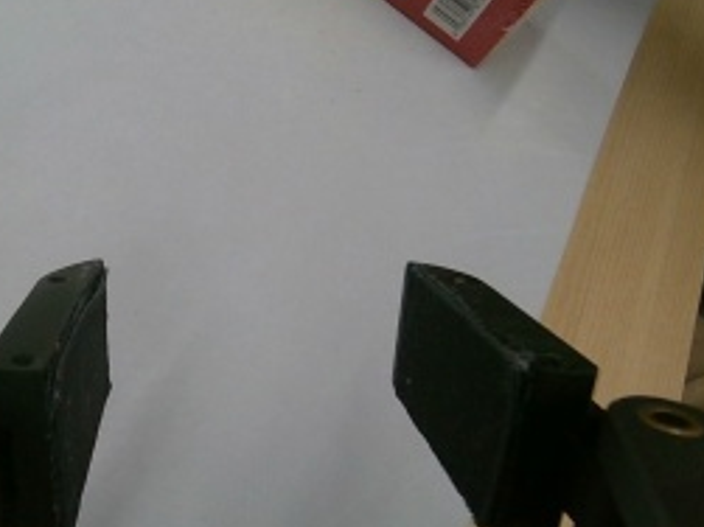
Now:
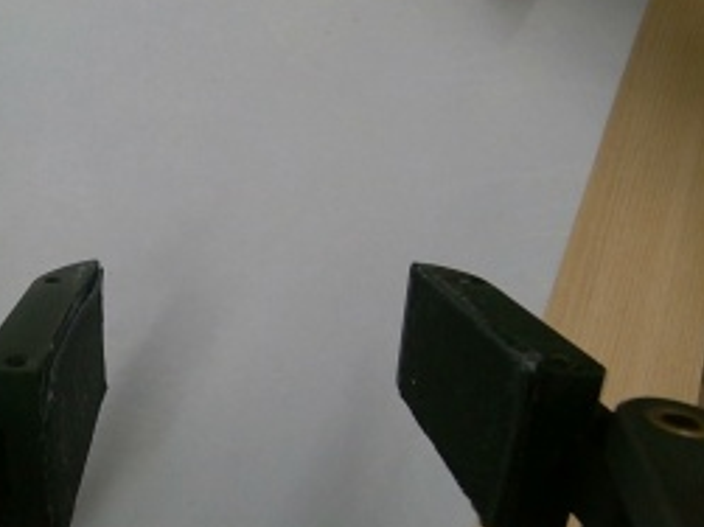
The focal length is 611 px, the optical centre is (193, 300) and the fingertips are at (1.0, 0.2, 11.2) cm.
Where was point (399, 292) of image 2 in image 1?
[394, 296]
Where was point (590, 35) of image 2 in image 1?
[568, 109]
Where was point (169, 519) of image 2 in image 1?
out of view
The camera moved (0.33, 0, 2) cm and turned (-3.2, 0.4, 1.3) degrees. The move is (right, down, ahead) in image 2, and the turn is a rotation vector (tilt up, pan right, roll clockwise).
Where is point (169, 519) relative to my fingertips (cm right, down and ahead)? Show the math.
In image 1: out of view, so can't triangulate
Depth ≈ 14.2 cm
Right of the camera = (x - centre x) × depth / focal length = (169 - 193) × 14.2 / 611 = -0.6 cm
Down from the camera = (y - centre y) × depth / focal length = (519 - 300) × 14.2 / 611 = 5.1 cm
From the fingertips = (right, down, depth) - fingertips = (-0.6, 5.1, 14.2) - (1.0, 0.2, 11.2) = (-1.6, 4.9, 3.0) cm
Is that point where the fingertips would close? no
